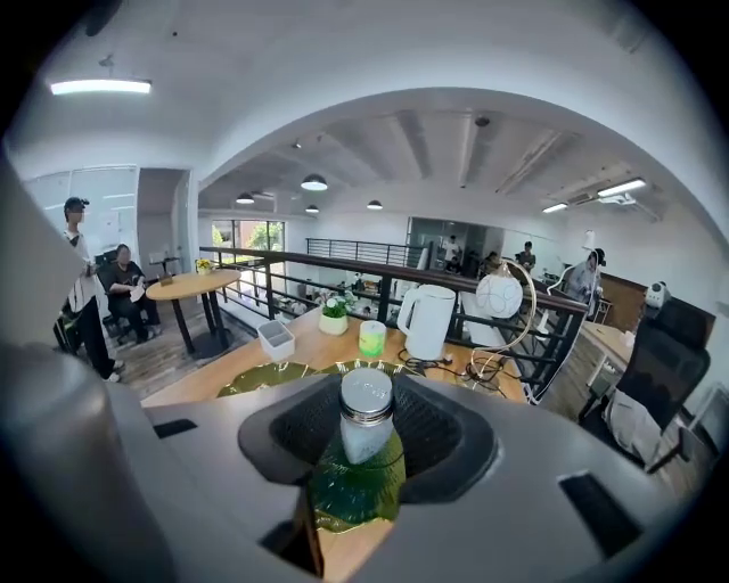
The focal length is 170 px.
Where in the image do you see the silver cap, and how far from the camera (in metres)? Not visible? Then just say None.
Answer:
x=365, y=418, 0.09 m
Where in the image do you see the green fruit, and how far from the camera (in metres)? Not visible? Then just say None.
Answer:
None
